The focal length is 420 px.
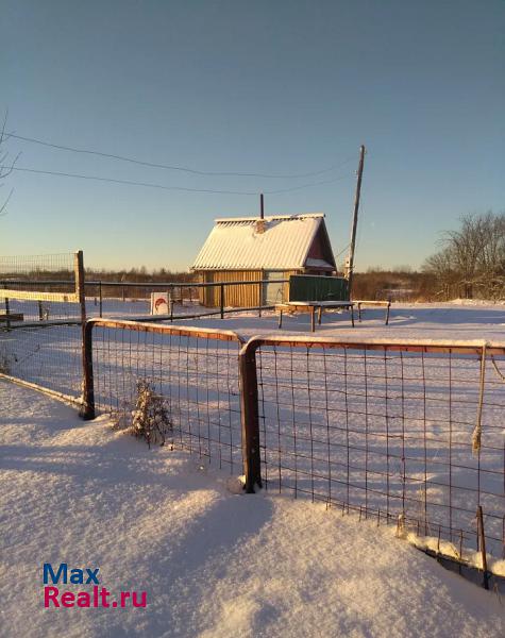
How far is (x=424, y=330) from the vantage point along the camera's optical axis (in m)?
13.6

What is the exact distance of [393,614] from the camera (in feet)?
6.47

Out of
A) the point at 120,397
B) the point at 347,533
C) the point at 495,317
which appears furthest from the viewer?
the point at 495,317

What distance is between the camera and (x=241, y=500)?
2.92 metres

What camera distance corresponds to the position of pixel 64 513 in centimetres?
273

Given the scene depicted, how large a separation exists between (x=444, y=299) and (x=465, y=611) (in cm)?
4340

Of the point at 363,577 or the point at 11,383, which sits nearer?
the point at 363,577

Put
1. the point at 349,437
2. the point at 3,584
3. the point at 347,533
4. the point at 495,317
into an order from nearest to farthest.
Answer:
the point at 3,584, the point at 347,533, the point at 349,437, the point at 495,317

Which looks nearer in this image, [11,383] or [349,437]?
[349,437]

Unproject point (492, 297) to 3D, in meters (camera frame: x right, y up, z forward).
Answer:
(20.69, 1.88, 36.28)

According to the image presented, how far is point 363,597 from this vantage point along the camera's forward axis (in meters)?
2.06

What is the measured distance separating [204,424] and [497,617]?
9.37ft

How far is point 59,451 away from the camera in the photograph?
3.62 metres

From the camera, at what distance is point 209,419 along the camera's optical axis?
14.6 ft

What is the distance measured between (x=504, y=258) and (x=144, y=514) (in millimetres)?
47351

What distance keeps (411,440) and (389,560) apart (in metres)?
1.95

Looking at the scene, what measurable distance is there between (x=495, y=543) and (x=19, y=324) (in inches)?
410

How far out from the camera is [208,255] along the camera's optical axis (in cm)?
2539

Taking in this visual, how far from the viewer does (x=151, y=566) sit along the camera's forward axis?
2270 millimetres

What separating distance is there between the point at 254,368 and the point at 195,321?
11.1m

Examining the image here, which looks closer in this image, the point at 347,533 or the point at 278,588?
the point at 278,588

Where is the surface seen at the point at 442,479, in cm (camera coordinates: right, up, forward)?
(150, -126, 332)

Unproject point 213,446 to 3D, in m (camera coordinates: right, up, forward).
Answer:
(-0.36, -1.17, 3.88)
